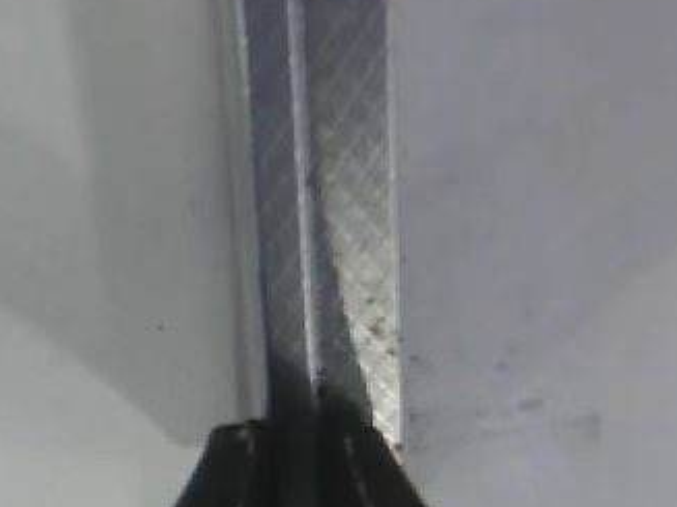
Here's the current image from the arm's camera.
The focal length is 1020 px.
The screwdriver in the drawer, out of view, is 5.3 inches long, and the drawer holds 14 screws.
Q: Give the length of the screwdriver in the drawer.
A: The screwdriver in the drawer is 5.3 inches long.
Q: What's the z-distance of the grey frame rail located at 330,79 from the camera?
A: About 0.105 metres
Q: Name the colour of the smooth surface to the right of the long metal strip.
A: Pale grey
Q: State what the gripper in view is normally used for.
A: Grasping and holding objects
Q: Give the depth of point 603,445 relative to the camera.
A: About 0.132 metres
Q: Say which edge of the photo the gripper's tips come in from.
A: The gripper's tips come in from the bottom edge.
